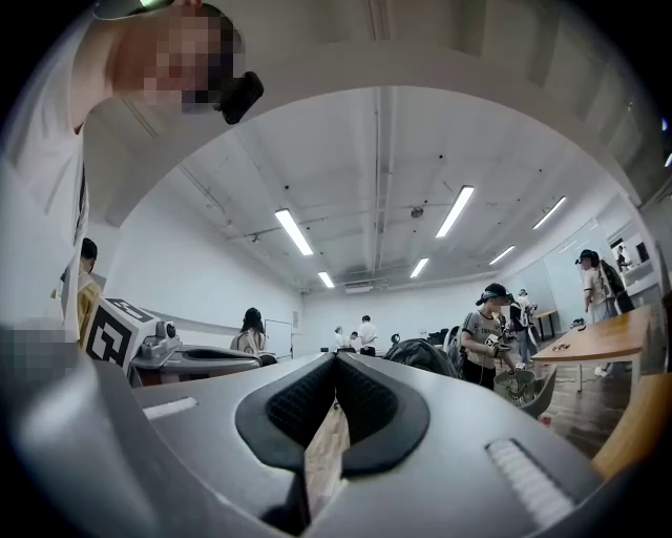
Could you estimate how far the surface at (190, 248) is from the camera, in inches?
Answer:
I'd estimate 77.9 in.
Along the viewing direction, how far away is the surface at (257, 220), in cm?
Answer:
Around 272.8 cm.
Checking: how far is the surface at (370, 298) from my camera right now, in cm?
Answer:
Roughly 559.5 cm from the viewpoint.
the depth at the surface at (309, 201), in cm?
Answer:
Maybe 262.6 cm.
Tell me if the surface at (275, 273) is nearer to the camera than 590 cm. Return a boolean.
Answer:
true
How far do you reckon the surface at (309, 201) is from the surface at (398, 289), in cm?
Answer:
433.5 cm
